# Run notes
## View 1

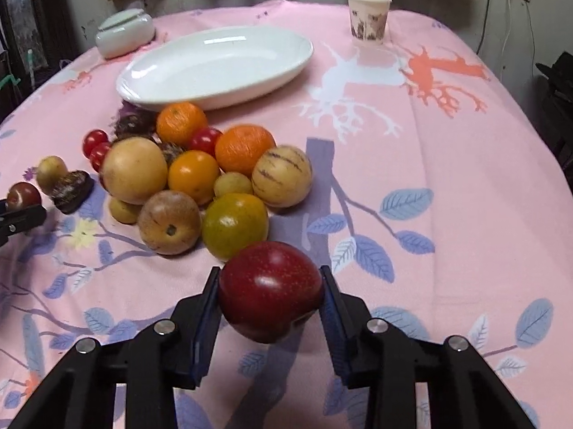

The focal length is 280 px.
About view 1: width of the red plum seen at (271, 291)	4 centimeters
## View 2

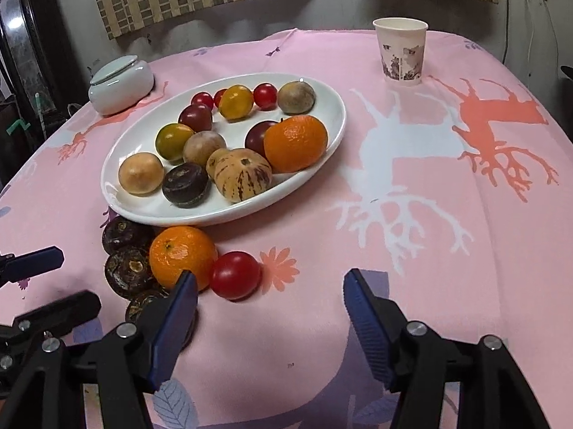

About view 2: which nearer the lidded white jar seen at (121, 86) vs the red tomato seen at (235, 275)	the red tomato
